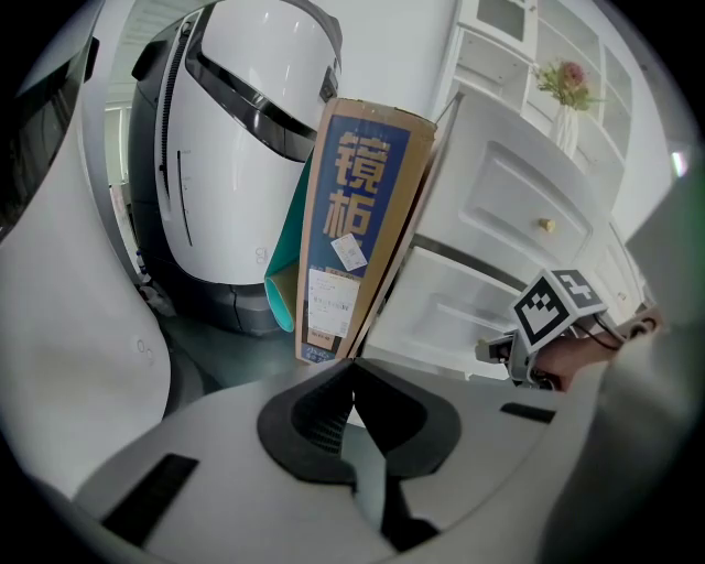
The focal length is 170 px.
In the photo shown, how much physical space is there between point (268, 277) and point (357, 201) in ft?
0.875

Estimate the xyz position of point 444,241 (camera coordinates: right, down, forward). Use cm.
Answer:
(14.3, -5.9, 23.7)

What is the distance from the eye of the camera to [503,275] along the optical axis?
0.779 ft

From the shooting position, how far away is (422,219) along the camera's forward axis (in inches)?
9.00

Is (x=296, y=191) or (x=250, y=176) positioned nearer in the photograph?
(x=296, y=191)

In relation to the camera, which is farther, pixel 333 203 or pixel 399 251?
pixel 399 251

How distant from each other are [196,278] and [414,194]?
1.895 ft

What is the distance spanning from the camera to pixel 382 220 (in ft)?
0.767

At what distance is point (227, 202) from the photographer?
0.293m

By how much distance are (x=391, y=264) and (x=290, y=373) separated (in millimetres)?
244

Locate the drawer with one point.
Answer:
(464, 313)

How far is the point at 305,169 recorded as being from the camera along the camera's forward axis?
237 mm

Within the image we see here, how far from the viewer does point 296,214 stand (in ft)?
0.954

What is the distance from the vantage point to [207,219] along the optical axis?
301mm

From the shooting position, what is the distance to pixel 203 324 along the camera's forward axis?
506 mm

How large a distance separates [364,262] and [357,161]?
0.154 m

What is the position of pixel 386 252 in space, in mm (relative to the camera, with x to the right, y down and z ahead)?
(54, -43, 261)

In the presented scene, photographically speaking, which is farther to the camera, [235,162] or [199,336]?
[199,336]
